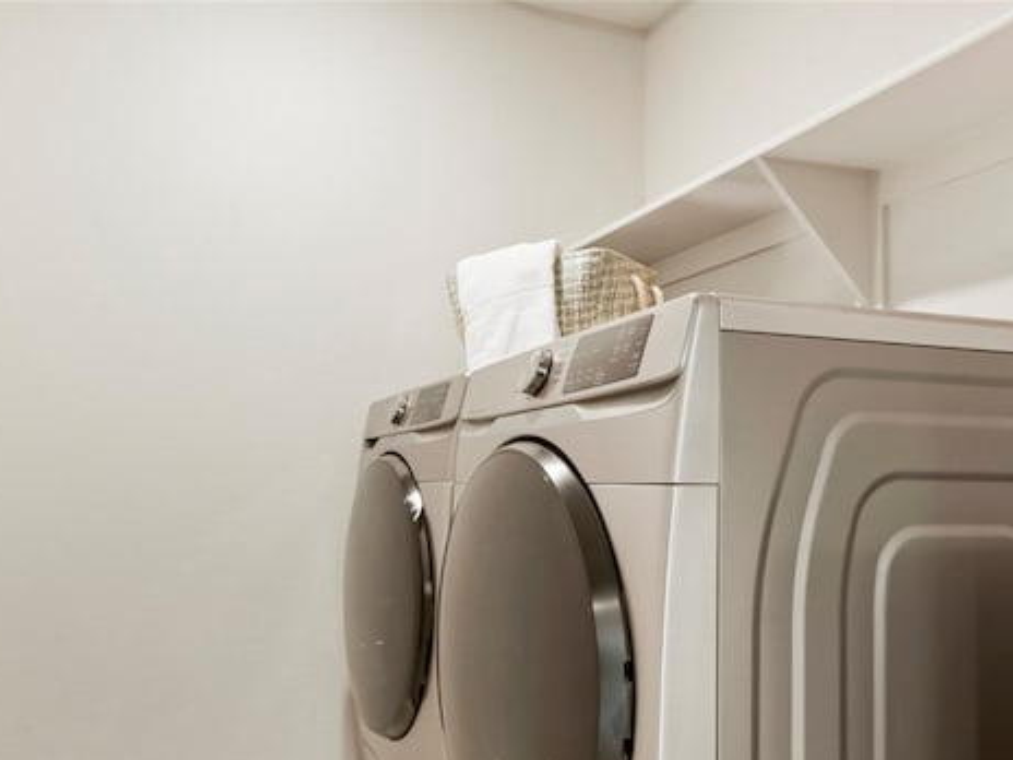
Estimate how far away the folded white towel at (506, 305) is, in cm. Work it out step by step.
Edges: (506, 246), (506, 358)
Real size ~ 22.6 cm
Size in the image = 358 - 246 = 112 px
Focal length ~ 890 px
Depth = focal length * real size / size in the image = 890 * 22.6 / 112 = 179.6 cm
